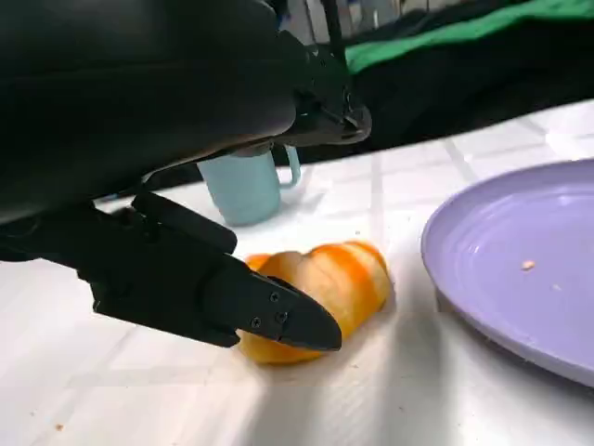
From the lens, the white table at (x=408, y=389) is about 16.5 cm away.
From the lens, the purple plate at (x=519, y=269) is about 20.5 cm away.
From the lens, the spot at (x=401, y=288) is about 23.0 cm away.
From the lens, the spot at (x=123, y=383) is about 21.9 cm away.
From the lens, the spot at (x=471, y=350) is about 17.5 cm away.
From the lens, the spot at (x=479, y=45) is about 63.8 cm away.
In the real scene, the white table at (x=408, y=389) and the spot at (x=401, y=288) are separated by 7.5 cm, point to point.
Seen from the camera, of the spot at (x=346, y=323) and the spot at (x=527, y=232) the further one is the spot at (x=527, y=232).
